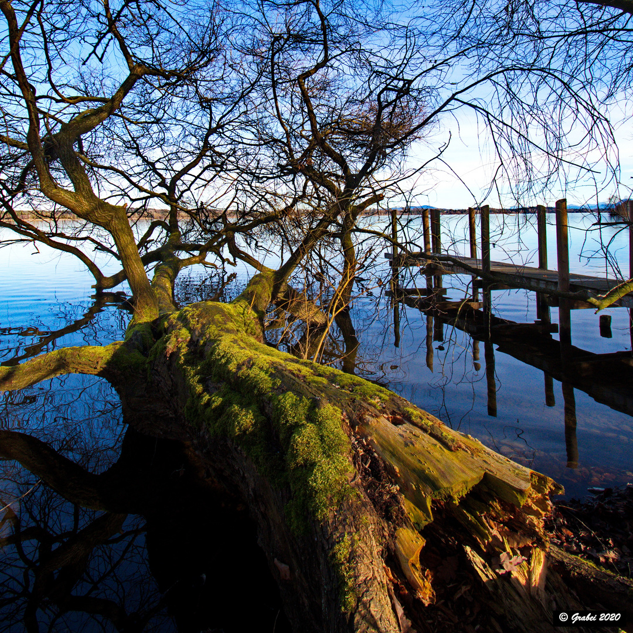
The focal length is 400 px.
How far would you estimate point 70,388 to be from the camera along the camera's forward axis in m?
7.00

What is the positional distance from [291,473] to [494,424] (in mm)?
4416

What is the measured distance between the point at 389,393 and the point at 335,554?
1.13 meters

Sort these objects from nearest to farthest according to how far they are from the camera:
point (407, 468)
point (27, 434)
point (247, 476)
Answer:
point (407, 468) → point (247, 476) → point (27, 434)

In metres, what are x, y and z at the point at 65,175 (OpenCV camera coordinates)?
(-5.30, -2.97, 8.48)

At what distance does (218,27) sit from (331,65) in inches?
78.1

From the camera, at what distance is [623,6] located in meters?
2.71

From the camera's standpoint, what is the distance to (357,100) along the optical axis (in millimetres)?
6770

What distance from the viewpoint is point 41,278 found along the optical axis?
19.4 meters

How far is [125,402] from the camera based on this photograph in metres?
4.96

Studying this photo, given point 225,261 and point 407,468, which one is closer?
point 407,468

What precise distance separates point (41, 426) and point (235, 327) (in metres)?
3.51

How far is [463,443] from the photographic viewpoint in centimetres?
216

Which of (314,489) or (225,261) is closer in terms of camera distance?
(314,489)

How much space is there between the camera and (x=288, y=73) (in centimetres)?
689

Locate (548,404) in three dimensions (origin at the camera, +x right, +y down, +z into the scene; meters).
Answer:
(3.67, 1.39, 6.36)

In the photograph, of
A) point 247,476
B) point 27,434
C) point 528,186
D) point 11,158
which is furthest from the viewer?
point 11,158

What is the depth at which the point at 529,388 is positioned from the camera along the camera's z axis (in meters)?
7.07

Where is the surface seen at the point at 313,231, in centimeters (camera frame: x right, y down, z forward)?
(-5, -120, 571)

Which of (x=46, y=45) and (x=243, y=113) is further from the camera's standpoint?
(x=243, y=113)

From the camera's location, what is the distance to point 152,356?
4.67 metres

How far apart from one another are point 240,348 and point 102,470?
2577 mm

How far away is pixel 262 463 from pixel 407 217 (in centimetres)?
419
